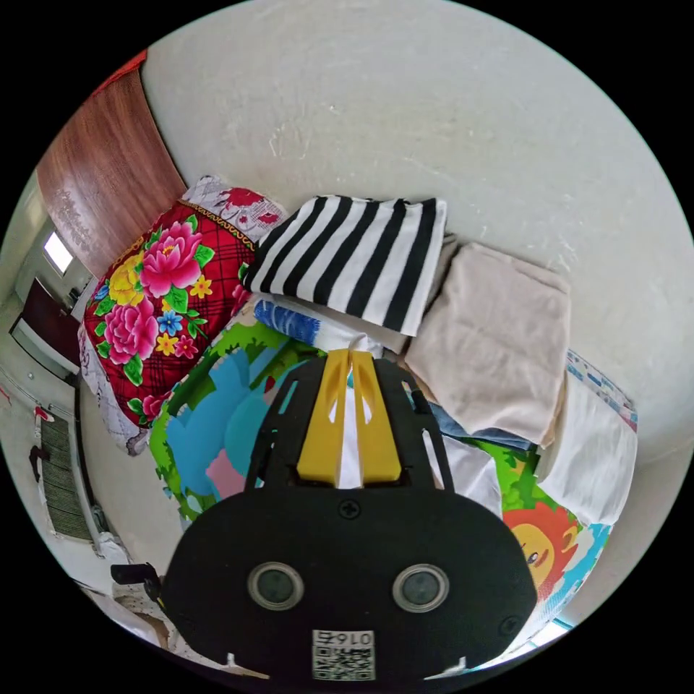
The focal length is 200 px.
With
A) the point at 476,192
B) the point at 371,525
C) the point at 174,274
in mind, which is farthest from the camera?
the point at 174,274

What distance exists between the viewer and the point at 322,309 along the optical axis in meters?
0.52

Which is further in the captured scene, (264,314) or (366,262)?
(264,314)

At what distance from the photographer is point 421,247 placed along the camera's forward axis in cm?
43.0

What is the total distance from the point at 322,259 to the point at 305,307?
158 millimetres

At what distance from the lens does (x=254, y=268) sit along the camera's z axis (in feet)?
1.74

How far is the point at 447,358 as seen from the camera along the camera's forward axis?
1.304 feet

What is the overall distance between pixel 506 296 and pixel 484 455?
388mm

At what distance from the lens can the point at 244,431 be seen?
1.832 ft

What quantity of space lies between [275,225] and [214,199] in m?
0.35

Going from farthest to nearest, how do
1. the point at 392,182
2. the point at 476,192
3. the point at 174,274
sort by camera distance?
the point at 174,274 > the point at 392,182 > the point at 476,192

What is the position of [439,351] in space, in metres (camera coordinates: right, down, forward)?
(0.191, -0.006, 0.408)

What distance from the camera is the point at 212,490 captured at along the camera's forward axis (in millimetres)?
474

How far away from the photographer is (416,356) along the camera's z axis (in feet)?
1.43

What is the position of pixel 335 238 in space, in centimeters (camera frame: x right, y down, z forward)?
(-3.6, -30.7, 48.5)

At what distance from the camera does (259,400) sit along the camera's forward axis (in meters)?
0.60

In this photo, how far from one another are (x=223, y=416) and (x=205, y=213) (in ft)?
2.79

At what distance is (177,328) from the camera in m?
0.62

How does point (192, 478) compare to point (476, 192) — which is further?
point (192, 478)

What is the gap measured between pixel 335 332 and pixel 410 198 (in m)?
0.49

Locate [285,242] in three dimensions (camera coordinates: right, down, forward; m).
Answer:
(-0.185, -0.322, 0.516)

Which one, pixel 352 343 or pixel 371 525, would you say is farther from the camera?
pixel 352 343

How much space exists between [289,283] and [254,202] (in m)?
0.61
